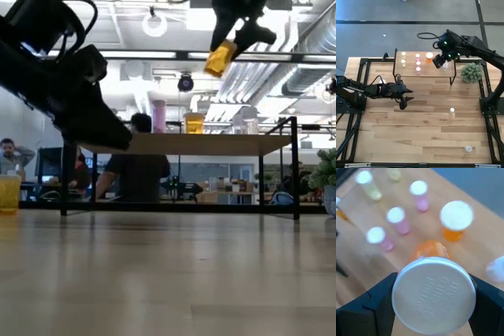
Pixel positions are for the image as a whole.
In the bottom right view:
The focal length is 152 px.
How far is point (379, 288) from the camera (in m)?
0.08
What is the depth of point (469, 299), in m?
0.08
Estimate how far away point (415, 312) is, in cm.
7.9
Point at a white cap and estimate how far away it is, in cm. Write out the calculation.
Position in the image: (432, 294)
Edge pixels: (405, 266), (463, 324)
Span in pixels = sqrt((463 - 405)**2 + (324 - 266)**2) = 82 px
True span ~ 4.3 cm
Depth = focal length * true span / span in pixels = 152 * 4.3 / 82 = 8.0 cm
